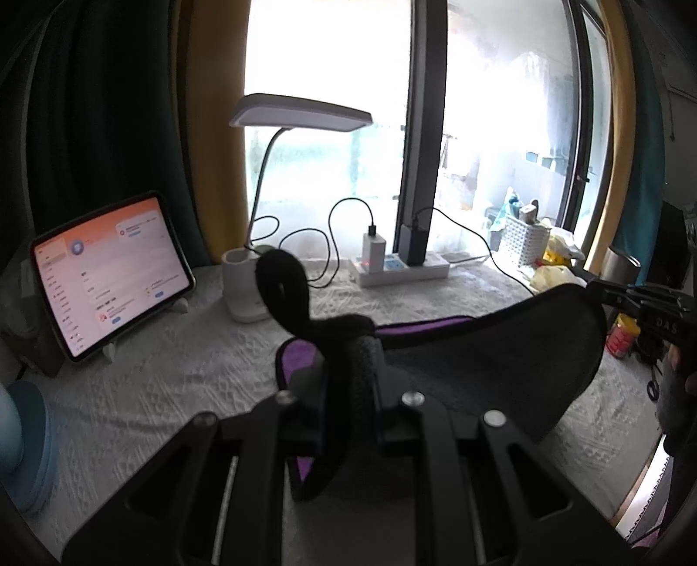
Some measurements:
Say how far the surface at [490, 154] is from the surface at [137, 392]. A rough figure will do.
Roughly 93 centimetres.
How far off is the surface at [149, 339] from the surface at [466, 68]? A rough figure will do.
89 centimetres or so.
The surface at [137, 392] or the surface at [149, 339], farther from camera?
It would be the surface at [149, 339].
Estimate the distance from the camera to the surface at [490, 154]. A rough figure will do.
64 centimetres or so.
In terms of distance to the camera, which is greater: the surface at [466, 68] or the surface at [431, 352]?
The surface at [466, 68] sits farther back.
Guess how far the surface at [147, 230] is from the lens. A rough figure will do.
Depth: 32 centimetres.
